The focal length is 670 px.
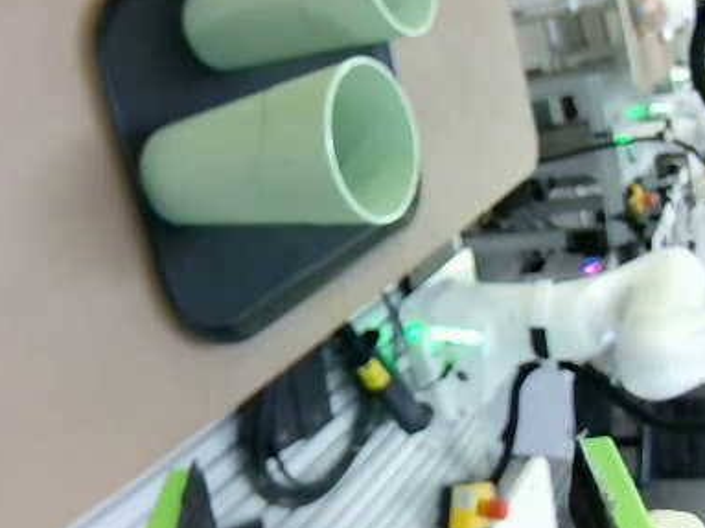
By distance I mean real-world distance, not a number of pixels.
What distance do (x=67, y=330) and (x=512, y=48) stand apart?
80.0 centimetres

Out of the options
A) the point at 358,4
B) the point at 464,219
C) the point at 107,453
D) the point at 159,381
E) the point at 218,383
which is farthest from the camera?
the point at 464,219

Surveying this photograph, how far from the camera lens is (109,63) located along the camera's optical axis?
0.385 metres

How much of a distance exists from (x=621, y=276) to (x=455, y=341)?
243 mm

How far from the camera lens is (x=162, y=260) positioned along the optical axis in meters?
0.409

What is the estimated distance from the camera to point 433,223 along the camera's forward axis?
713mm

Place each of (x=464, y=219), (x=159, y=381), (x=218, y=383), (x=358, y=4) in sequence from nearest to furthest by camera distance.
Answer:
(x=358, y=4) → (x=159, y=381) → (x=218, y=383) → (x=464, y=219)

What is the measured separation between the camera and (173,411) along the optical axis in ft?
1.393

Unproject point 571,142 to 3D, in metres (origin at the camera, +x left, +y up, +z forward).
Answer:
(-0.761, 0.414, 2.209)

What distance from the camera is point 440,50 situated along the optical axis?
75.3 centimetres

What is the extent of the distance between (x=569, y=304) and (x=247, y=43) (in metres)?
0.600

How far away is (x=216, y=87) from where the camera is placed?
462 millimetres

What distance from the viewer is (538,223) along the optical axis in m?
2.736

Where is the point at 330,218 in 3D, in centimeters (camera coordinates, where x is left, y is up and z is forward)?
(1.1, 2.3, 33.9)

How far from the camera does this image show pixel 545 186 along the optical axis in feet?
8.939

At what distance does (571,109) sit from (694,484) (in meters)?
2.038

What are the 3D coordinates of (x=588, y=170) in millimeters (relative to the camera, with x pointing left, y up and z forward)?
(-796, 310, 2147)

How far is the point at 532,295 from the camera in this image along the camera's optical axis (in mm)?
896

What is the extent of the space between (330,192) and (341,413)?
542mm

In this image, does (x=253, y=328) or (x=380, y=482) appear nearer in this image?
(x=253, y=328)

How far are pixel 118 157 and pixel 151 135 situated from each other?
0.030 m

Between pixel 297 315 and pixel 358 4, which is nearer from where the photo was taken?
pixel 358 4
